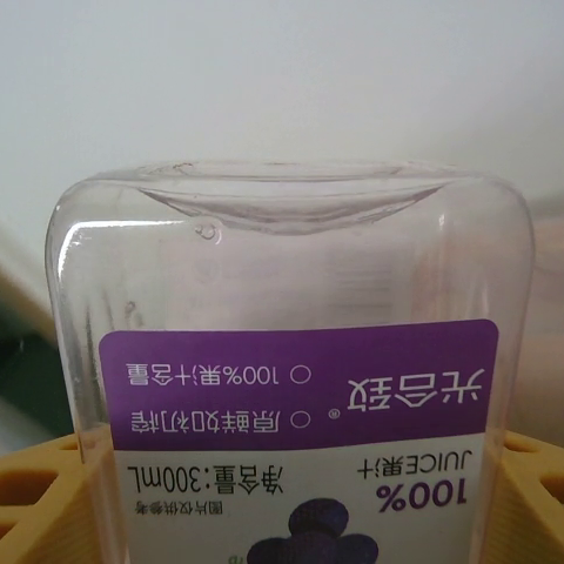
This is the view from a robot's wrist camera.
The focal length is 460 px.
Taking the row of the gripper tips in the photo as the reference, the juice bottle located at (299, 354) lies above it.
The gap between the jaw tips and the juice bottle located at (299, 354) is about 4.0 cm.
